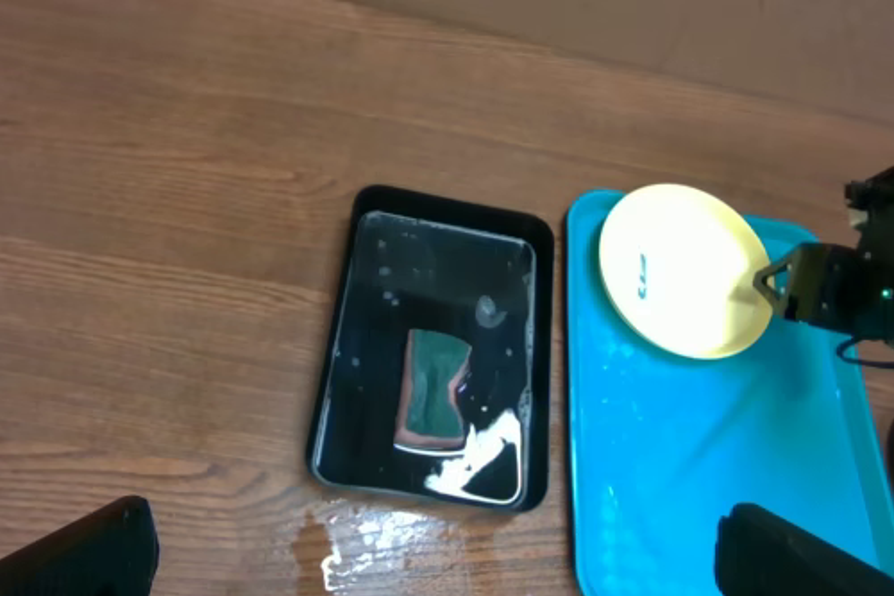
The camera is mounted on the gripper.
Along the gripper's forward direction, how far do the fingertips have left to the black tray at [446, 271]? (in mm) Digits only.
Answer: 432
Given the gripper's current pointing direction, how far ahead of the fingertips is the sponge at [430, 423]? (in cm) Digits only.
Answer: 31.8
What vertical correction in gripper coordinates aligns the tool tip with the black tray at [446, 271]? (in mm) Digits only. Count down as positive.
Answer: 120
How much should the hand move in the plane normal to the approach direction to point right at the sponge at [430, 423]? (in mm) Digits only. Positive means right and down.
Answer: -7, 208
